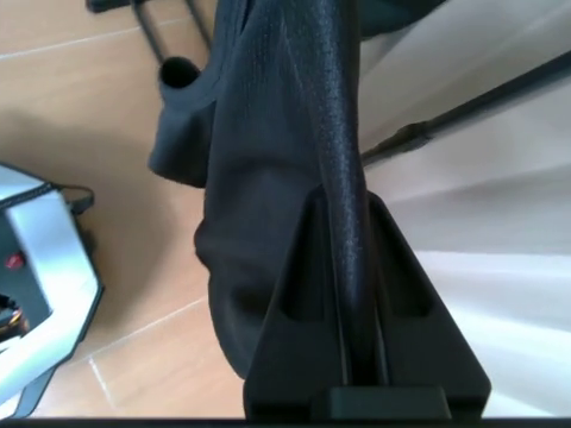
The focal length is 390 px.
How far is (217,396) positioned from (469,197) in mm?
914

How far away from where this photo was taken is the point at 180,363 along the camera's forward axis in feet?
3.69

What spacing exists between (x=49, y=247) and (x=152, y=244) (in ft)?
1.02

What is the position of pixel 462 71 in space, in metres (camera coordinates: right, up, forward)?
(0.296, 0.238, 0.617)

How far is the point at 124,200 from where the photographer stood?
109.9 cm

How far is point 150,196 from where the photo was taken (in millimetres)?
1122

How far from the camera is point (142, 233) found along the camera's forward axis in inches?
43.66

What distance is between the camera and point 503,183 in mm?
664

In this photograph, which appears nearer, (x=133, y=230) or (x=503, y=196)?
(x=503, y=196)

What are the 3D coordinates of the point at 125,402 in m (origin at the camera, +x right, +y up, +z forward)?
(-0.441, -0.523, 1.079)

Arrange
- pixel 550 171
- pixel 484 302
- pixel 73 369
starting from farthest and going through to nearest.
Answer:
pixel 73 369
pixel 484 302
pixel 550 171

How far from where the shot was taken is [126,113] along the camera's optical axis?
1.11m

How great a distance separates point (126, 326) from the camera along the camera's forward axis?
1085mm

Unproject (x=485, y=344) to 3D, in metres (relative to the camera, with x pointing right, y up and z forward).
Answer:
(0.421, -0.274, 0.767)

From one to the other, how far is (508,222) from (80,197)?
917 millimetres

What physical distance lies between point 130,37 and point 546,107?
1.08 metres

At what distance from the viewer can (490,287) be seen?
71.8cm

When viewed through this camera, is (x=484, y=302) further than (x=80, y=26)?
No

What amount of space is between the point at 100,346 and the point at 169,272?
260 mm

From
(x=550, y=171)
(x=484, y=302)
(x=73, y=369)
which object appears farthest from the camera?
(x=73, y=369)

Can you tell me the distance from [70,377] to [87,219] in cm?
41.9

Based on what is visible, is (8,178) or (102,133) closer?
(8,178)

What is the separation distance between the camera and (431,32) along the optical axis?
0.65 meters
